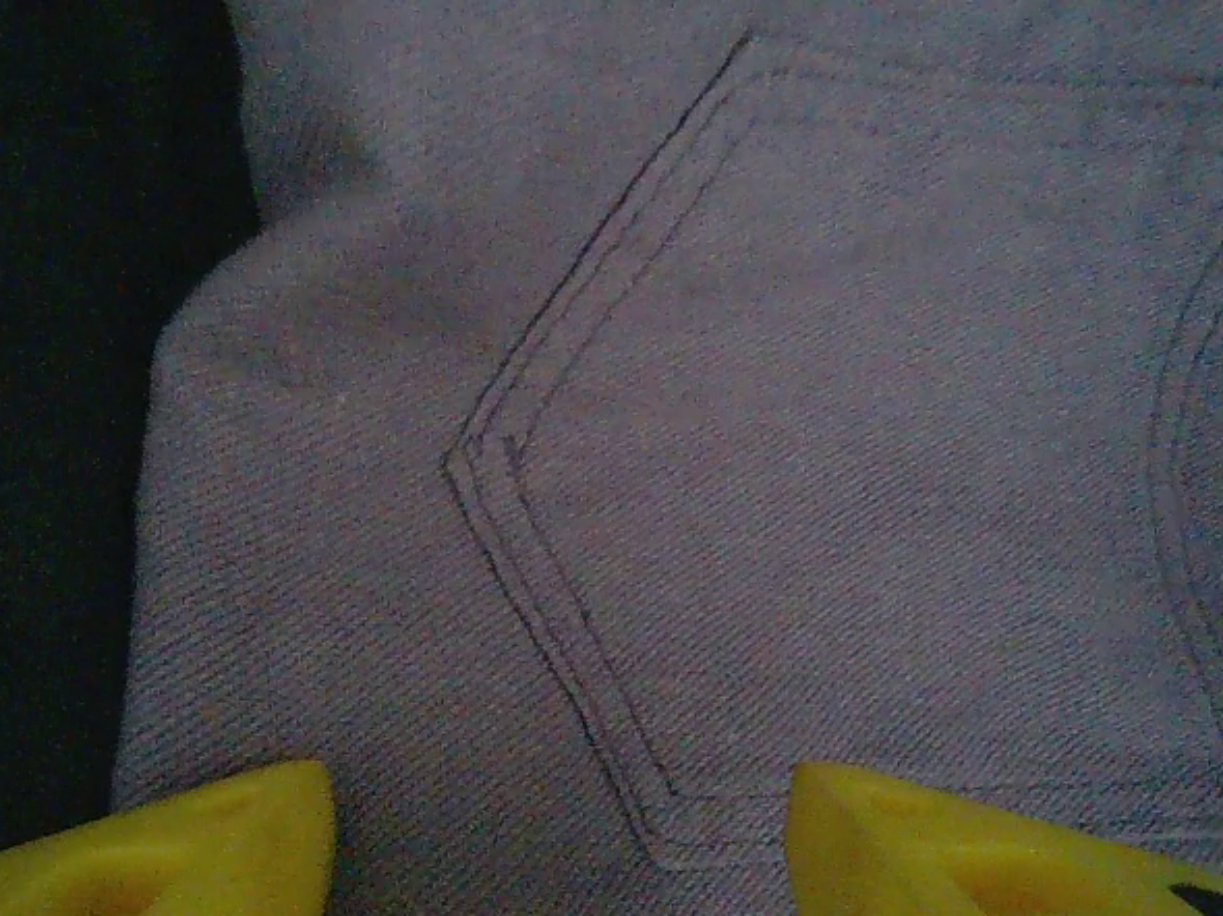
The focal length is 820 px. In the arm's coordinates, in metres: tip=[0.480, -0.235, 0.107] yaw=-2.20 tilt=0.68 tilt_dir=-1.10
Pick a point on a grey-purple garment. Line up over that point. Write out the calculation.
Grey-purple garment: pixel (697, 398)
Where the gripper would land: (531, 790)
Offset right in the picture ≈ 0.026 m
Offset up in the picture ≈ 0.052 m
Picture right, in the arm's axes = (cos(yaw), sin(yaw)) = (cos(-2.20), sin(-2.20)) = (-0.589, -0.808)
Picture up, in the arm's axes = (-sin(yaw), cos(yaw)) = (0.808, -0.589)
Move = offset right × picture right + offset up × picture up = 0.026 × (-0.589, -0.808) + 0.052 × (0.808, -0.589) = (0.027, -0.052) m
Target = tip + move = (0.480, -0.235) + (0.027, -0.052) = (0.507, -0.287) m
Length of the move = √(0.027² + (-0.052)²) = 0.059 m
Lined up before the move (within 0.02 m)? 0.059 ≥ 0.02, so no
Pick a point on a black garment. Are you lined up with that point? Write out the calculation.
Black garment: pixel (75, 170)
Where the gripper would land: (531, 790)
Offset right in the picture ≈ -0.053 m
Offset up in the picture ≈ 0.070 m
Picture right, in the arm's axes = (cos(yaw), sin(yaw)) = (cos(-2.20), sin(-2.20)) = (-0.589, -0.808)
Picture up, in the arm's axes = (-sin(yaw), cos(yaw)) = (0.808, -0.589)
Move = offset right × picture right + offset up × picture up = -0.053 × (-0.589, -0.808) + 0.070 × (0.808, -0.589) = (0.088, 0.002) m
Target = tip + move = (0.480, -0.235) + (0.088, 0.002) = (0.568, -0.233) m
Length of the move = √(0.088² + 0.002²) = 0.088 m
Lined up (within 0.02 m)? 0.088 ≥ 0.02, so no
